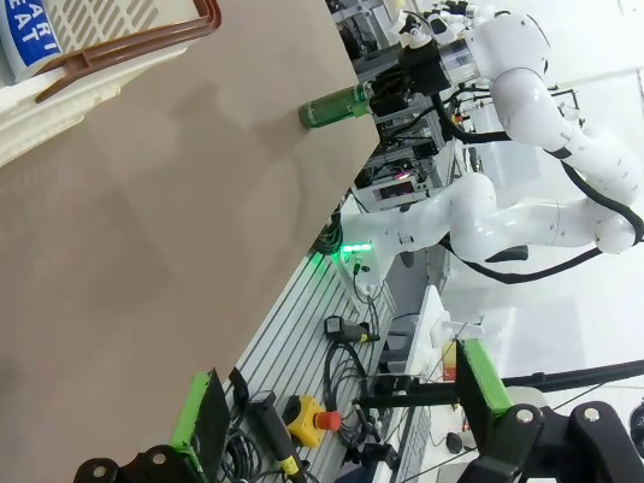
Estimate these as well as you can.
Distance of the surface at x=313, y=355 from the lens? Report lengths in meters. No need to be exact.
0.94 meters
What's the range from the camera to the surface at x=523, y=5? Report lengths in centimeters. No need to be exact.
336 centimeters
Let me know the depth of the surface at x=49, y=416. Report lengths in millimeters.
309 millimeters
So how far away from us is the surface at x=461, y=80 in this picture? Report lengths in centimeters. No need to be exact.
65 centimeters
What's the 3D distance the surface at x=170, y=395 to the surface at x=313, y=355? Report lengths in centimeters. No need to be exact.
53 centimeters
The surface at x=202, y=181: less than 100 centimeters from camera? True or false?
true
